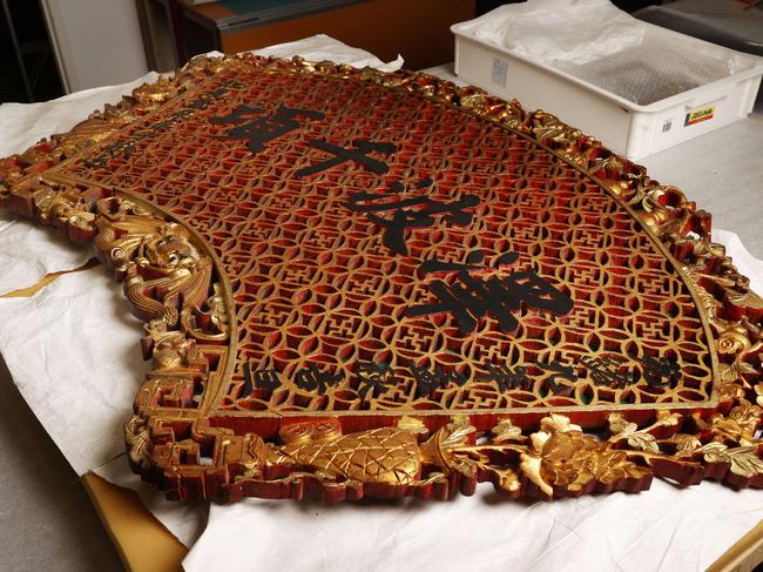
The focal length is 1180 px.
As seen in the photo, which lies farther from the camera: the chinese character carving at (488, 294) or the carved leaf motif at (585, 462)?
=> the chinese character carving
What is the length of the chinese character carving at (488, 294) at its widest or tallest, whichever is longer?
=> ~20cm
